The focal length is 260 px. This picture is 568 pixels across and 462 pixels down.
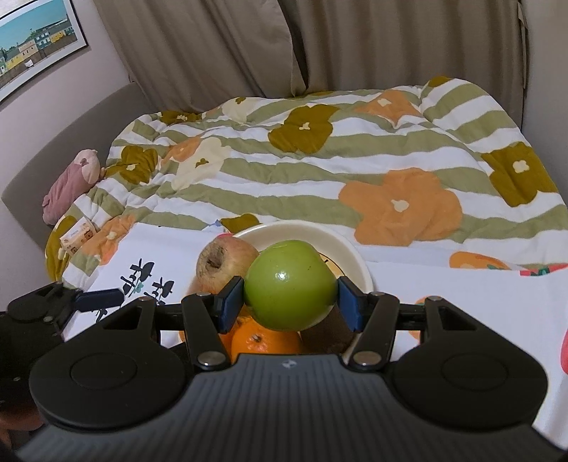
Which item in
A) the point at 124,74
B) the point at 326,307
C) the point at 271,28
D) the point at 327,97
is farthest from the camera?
the point at 124,74

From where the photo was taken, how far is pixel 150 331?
0.07 meters

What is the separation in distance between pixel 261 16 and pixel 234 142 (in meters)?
0.55

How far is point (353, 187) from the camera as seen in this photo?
0.63m

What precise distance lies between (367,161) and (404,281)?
48.0cm

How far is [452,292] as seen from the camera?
0.22m

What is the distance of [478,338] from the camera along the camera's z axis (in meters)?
0.06

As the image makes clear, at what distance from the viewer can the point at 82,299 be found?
170 millimetres

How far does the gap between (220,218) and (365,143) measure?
0.45 m

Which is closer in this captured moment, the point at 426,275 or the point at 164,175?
the point at 426,275

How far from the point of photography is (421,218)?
1.670ft

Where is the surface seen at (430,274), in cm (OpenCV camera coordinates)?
(15.2, 5.9, 24.8)

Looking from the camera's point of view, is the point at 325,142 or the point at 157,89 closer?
the point at 325,142

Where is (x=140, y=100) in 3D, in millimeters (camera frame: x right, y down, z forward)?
(-953, -763, 1396)

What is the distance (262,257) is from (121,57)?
1895 millimetres

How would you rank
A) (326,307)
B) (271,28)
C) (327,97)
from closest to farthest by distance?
(326,307) → (271,28) → (327,97)

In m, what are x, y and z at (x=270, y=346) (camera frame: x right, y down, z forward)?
(-0.013, 0.100, 0.190)

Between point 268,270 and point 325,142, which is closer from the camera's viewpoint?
point 268,270

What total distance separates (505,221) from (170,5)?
164.4cm

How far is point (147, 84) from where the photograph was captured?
1.40m

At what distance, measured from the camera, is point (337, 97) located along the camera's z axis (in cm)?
104.5

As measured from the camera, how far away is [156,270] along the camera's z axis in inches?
14.33

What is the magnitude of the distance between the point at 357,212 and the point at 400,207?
99mm
